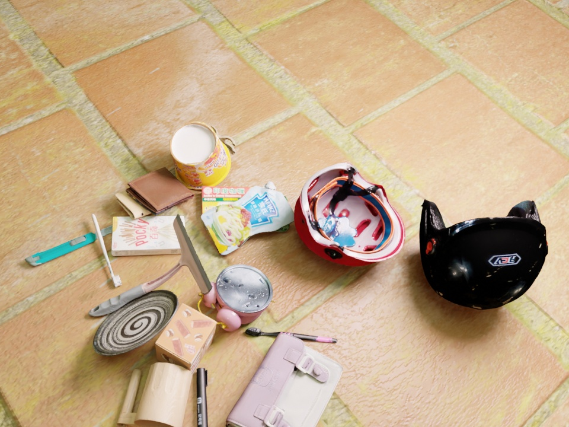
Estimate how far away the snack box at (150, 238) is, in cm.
118.2
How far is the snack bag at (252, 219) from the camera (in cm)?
120.3
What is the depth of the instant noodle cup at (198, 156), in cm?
124.5
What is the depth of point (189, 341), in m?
0.99
